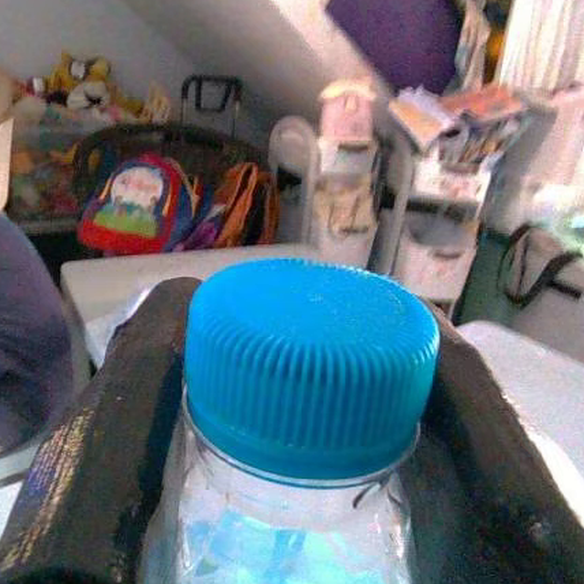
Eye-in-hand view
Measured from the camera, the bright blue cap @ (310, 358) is 5.8 centimetres away.
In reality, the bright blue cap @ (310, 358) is 2.9 centimetres wide.
